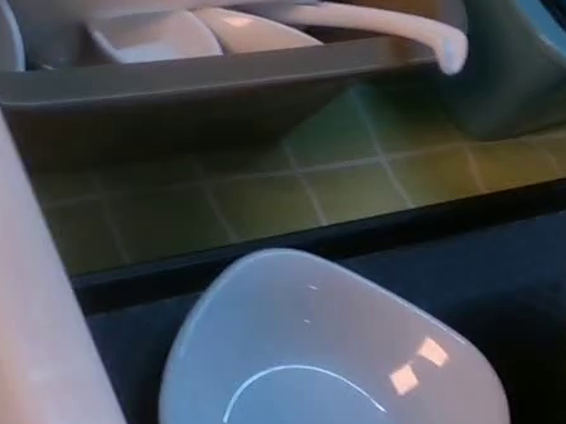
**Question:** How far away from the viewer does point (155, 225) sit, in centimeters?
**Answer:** 46.2 cm

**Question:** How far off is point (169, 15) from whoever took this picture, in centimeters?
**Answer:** 45.1 cm

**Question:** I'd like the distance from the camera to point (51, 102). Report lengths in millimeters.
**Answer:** 354 mm

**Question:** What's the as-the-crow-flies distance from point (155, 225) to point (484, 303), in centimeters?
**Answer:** 14.7 cm

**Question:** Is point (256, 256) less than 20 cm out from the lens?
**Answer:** no

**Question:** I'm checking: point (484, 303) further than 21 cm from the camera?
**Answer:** yes

